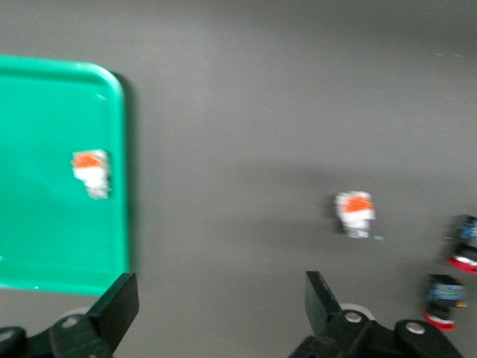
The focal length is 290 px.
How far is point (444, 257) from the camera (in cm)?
43.6
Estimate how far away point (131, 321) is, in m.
0.143
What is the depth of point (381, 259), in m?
0.441
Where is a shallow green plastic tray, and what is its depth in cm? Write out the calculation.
Position in the image: (44, 148)
Edges: (65, 61), (65, 292)
Size in pixels = 292 - 61 = 231 px
True size ≈ 33.5 cm
Depth = focal length * true size / size in pixels = 290 * 33.5 / 231 = 42.1 cm
